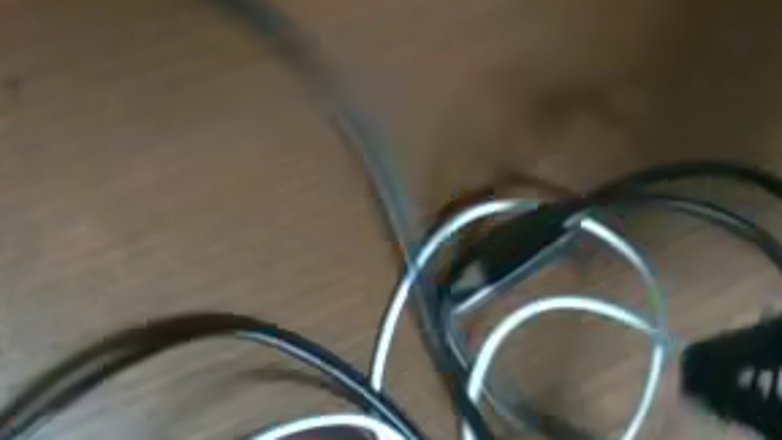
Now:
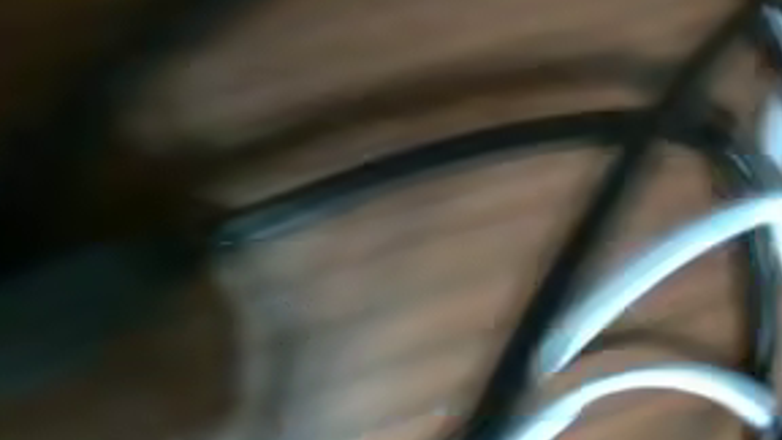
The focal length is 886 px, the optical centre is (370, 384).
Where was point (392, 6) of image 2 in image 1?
[187, 425]
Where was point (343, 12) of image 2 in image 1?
[166, 431]
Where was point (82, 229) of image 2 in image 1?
out of view
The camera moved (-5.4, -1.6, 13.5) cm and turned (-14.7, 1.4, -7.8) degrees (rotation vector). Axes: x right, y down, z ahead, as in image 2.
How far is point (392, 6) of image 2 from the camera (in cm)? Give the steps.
Same point in image 1: (187, 425)
Lens distortion: small
Corrected for the turn = (187, 425) rotated by (14.7, -1.4, 7.8) degrees = (171, 167)
Parallax in x = 171 − 392 = -221 px
Pixels from centre = 171 − 370 = -199 px
Depth = (focal length × move right − pixels from centre × move ahead) ÷ parallax = (886 × (-5.4) − (-199) × 13.5) ÷ (-221) = (-4784.4 − (-2686.5)) ÷ (-221) = -2097.9 ÷ (-221) = 9.5 cm
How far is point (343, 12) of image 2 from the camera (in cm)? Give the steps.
Same point in image 1: (166, 431)
Lens distortion: small
Corrected for the turn = (166, 431) rotated by (14.7, -1.4, 7.8) degrees = (149, 170)
Parallax in x = 149 − 343 = -194 px
Pixels from centre = 149 − 370 = -221 px
Depth = (focal length × move right − pixels from centre × move ahead) ÷ parallax = (886 × (-5.4) − (-221) × 13.5) ÷ (-194) = (-4784.4 − (-2983.5)) ÷ (-194) = -1800.9 ÷ (-194) = 9.3 cm
